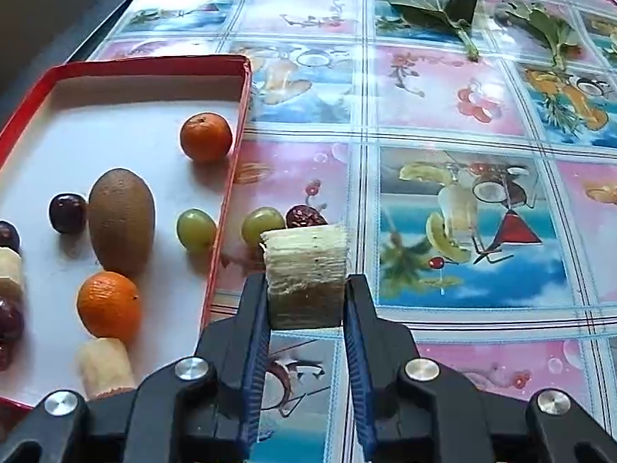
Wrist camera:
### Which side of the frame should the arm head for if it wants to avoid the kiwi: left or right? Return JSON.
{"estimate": "right"}

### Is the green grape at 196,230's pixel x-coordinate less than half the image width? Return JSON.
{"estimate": "yes"}

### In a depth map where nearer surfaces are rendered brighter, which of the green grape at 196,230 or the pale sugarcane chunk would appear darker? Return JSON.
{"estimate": "the green grape"}

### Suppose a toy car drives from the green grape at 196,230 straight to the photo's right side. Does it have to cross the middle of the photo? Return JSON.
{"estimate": "yes"}

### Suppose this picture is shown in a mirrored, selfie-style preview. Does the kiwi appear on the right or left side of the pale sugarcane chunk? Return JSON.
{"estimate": "right"}

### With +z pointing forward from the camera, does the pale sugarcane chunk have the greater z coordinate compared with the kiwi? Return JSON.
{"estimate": "no"}

